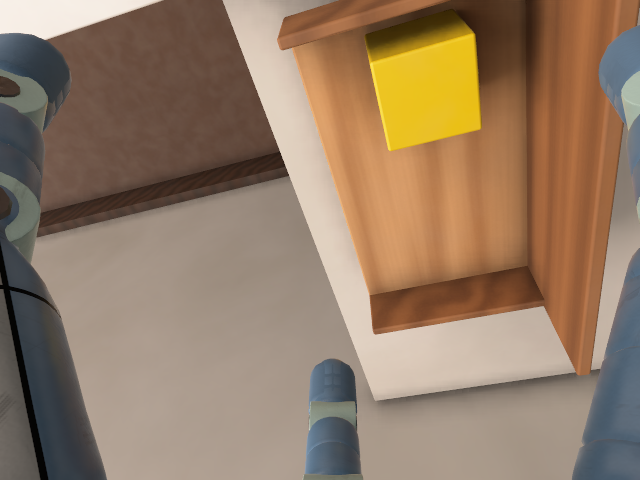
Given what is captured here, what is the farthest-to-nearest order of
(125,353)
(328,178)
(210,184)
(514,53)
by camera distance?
(210,184) > (125,353) > (328,178) > (514,53)

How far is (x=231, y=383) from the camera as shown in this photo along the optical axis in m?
0.780

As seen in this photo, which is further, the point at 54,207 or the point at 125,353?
the point at 54,207

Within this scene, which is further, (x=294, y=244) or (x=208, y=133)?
(x=208, y=133)

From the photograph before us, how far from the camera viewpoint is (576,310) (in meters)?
0.326

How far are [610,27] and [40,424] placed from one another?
9.69 inches

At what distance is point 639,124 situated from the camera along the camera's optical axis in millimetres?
84

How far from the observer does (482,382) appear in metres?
0.636

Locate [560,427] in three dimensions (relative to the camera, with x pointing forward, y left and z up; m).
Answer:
(0.580, -0.304, -0.237)

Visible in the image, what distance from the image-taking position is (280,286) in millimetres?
934

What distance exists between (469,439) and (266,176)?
2.884ft

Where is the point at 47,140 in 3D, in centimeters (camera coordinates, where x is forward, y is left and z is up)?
(133.1, 79.1, 28.9)

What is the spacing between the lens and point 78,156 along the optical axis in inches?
53.65

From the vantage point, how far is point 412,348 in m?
0.592

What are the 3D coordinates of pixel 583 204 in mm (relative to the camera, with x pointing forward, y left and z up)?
(273, -157, 21)

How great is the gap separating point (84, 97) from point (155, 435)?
944 millimetres

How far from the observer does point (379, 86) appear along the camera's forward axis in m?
0.273

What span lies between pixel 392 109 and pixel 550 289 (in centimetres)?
21.4

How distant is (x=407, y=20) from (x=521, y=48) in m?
0.082

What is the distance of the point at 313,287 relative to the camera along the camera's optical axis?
90.4cm

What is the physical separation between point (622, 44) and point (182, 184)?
134.9 cm

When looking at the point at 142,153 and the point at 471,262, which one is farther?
the point at 142,153

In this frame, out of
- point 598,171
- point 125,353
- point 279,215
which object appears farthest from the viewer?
point 279,215
